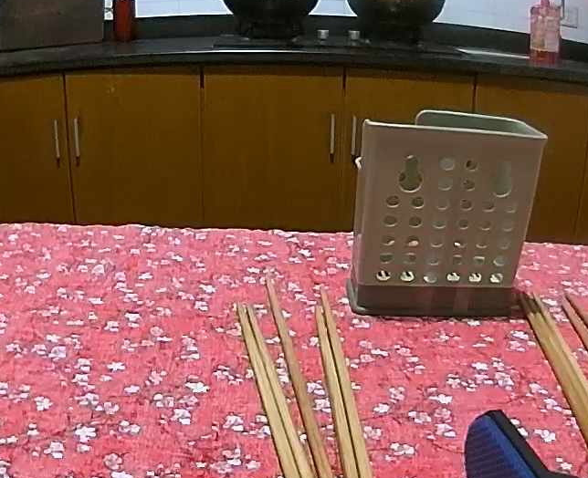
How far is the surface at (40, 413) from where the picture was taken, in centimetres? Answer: About 28.2 cm
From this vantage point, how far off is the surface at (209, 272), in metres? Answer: About 0.467 m
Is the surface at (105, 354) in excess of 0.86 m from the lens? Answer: No
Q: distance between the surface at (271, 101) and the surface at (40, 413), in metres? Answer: About 1.268 m
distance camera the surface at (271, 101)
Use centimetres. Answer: About 146.0 cm
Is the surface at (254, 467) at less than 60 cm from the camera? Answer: Yes
